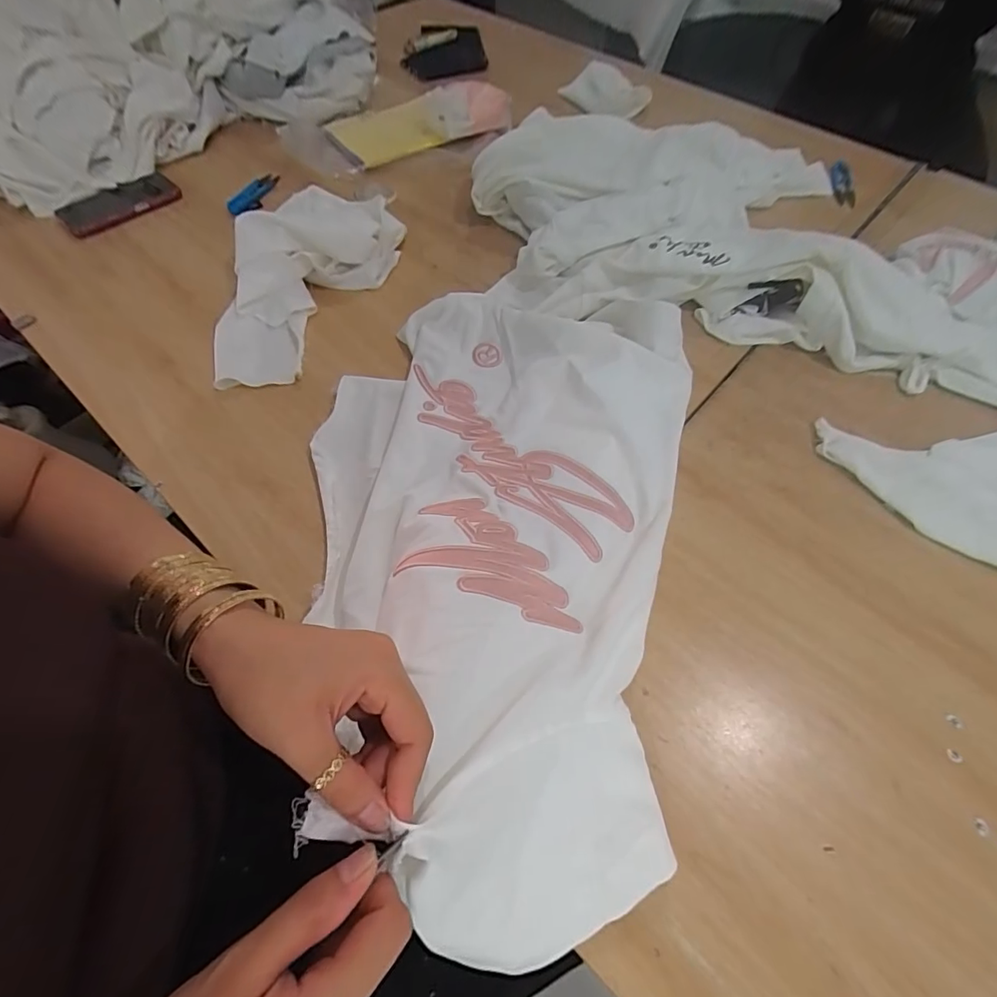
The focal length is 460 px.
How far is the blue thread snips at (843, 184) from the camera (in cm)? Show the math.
Edges: (841, 160), (850, 208)
Actual size ≈ 7.7 cm
Apparent size = √((850 − 841)² + (208 − 160)²) = 49 px
Distance = focal length × actual size ÷ apparent size = 460 × 7.7 ÷ 49 = 72.3 cm
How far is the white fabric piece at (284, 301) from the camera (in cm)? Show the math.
Edges: (293, 194), (293, 382)
Actual size ≈ 23.9 cm
Apparent size = 382 − 194 = 188 px
Distance = focal length × actual size ÷ apparent size = 460 × 23.9 ÷ 188 = 58.5 cm
